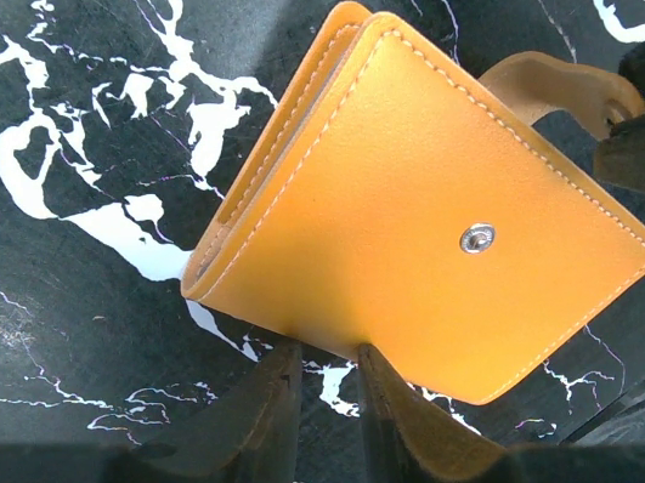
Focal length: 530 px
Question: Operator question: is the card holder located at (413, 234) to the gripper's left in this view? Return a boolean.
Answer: false

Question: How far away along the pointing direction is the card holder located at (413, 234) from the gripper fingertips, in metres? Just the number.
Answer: 0.006

